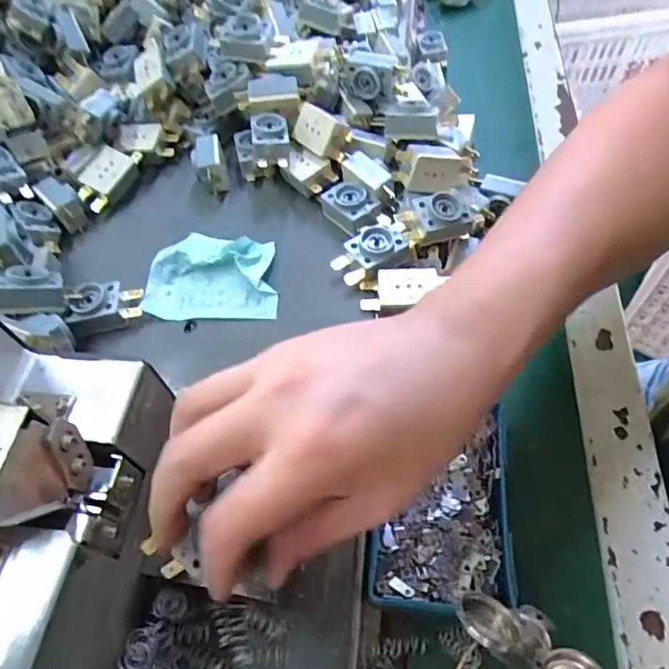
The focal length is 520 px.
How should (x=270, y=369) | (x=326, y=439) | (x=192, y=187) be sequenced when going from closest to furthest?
(x=326, y=439), (x=270, y=369), (x=192, y=187)

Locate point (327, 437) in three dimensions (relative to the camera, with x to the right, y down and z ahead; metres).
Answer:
(-0.003, 0.035, 0.175)

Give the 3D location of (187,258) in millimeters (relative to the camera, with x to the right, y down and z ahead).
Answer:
(-101, -52, 354)

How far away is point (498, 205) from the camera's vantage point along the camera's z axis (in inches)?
15.59

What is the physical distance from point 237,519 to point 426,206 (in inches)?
9.46

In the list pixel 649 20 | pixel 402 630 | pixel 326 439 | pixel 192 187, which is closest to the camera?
pixel 326 439

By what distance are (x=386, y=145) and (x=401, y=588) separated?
0.291 metres

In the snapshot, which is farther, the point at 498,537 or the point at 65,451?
the point at 498,537

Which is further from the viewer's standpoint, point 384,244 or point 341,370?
point 384,244

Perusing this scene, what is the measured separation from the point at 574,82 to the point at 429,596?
93.0cm

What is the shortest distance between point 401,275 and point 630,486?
0.180 m

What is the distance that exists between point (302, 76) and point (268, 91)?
0.031m

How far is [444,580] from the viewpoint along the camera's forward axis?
26.4 cm

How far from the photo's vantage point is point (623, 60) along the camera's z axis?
0.892 m

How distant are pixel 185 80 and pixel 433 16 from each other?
34.9 centimetres

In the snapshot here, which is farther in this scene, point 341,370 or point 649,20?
point 649,20

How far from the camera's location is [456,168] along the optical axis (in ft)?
1.221

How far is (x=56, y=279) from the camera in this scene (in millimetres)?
331

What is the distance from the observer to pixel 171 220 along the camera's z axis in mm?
400

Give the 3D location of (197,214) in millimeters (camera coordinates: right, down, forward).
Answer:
(-106, -93, 400)

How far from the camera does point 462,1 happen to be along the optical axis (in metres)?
0.598

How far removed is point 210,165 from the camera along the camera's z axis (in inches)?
15.18

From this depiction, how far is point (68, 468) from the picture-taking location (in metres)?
0.201
